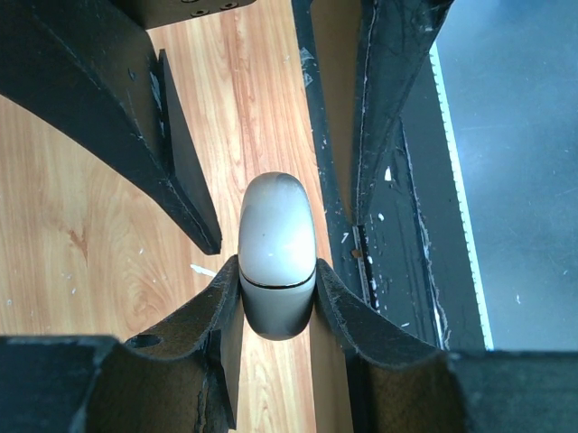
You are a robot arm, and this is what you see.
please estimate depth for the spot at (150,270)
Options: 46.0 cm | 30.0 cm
30.0 cm
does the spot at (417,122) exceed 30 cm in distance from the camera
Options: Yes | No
Yes
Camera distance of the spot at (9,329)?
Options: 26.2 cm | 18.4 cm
26.2 cm
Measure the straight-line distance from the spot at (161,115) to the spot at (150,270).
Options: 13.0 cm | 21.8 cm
21.8 cm
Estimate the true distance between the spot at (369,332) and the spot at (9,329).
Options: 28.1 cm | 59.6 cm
28.1 cm
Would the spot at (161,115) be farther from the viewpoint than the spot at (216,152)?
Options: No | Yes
No
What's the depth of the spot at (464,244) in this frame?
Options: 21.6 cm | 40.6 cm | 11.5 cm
40.6 cm
